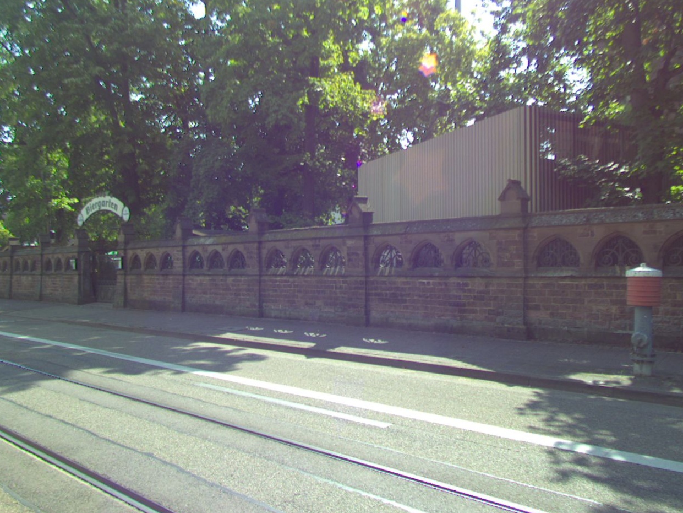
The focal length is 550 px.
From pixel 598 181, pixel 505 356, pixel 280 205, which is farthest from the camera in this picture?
pixel 280 205

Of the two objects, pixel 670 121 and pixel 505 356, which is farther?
pixel 670 121

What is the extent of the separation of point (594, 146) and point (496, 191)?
2330mm

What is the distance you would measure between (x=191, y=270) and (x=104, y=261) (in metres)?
7.02

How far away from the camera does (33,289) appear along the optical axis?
2384 centimetres

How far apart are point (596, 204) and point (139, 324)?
11.3 m

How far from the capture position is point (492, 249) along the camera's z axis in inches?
478

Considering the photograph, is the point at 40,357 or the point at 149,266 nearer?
the point at 40,357

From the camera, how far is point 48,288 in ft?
74.9

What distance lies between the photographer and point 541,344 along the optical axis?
936 cm

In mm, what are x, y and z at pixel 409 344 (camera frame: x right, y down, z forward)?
(1234, 1554, 10058)

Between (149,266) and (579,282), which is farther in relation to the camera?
(149,266)

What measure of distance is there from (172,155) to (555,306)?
17.9 metres

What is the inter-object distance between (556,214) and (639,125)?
3514 mm

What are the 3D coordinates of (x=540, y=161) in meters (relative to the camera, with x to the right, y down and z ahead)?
(4.13, -1.92, 11.61)

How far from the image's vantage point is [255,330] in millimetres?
12368

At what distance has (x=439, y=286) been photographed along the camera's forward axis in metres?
11.0

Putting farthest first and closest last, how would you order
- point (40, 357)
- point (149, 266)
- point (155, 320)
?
point (149, 266) > point (155, 320) > point (40, 357)

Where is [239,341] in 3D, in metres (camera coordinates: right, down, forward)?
(-2.06, 1.67, 11.00)

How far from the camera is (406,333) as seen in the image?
443 inches

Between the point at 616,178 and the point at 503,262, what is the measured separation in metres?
3.92

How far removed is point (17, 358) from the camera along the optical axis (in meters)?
8.98

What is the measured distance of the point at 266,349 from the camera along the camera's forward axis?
10.4m
